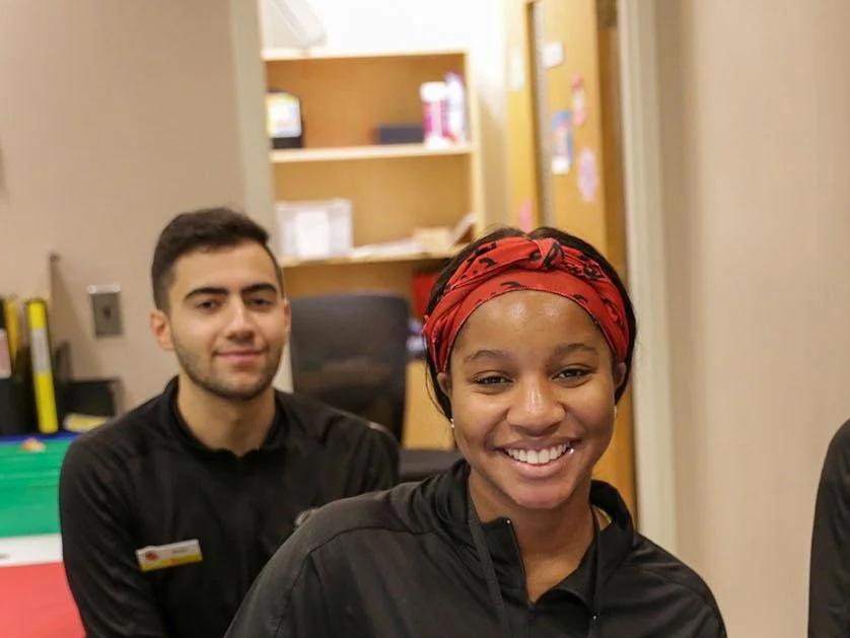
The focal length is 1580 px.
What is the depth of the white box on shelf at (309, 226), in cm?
648.8
